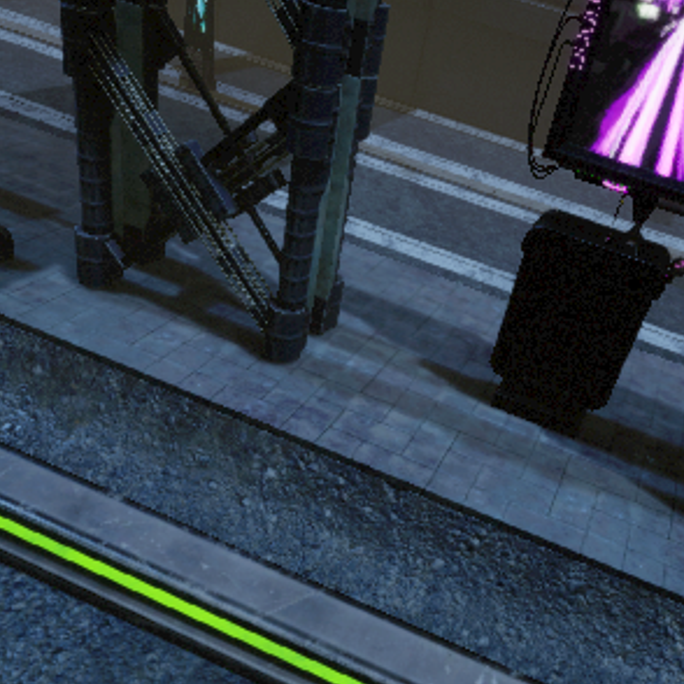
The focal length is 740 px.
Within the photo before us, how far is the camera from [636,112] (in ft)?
23.6

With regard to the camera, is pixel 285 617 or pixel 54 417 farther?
pixel 54 417

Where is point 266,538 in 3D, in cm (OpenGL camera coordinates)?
(-76, -206, -757)

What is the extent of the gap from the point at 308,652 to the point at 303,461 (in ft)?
7.42

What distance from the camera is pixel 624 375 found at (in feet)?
33.2

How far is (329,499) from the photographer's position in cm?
764

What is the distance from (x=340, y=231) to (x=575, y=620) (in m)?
5.08

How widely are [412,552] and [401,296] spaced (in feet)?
15.3

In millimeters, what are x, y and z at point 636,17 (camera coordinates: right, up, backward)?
(2667, 2833, -6947)

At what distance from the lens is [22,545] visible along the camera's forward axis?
23.5 ft

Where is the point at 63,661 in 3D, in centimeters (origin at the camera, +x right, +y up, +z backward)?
(-237, -278, -633)

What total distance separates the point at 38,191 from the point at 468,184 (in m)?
8.31

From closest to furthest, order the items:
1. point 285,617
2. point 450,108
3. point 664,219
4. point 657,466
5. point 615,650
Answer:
point 285,617 < point 615,650 < point 657,466 < point 664,219 < point 450,108

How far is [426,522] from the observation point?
734cm

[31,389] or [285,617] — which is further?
[31,389]

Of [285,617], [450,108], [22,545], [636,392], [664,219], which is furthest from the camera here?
[450,108]

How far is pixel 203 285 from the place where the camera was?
1034 cm

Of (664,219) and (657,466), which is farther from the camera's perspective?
(664,219)

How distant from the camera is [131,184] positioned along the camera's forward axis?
9.91m

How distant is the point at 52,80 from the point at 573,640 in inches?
597

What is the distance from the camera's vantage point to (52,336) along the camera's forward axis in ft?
28.7

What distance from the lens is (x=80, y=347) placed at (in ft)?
28.3

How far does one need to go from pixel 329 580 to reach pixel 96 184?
205 inches
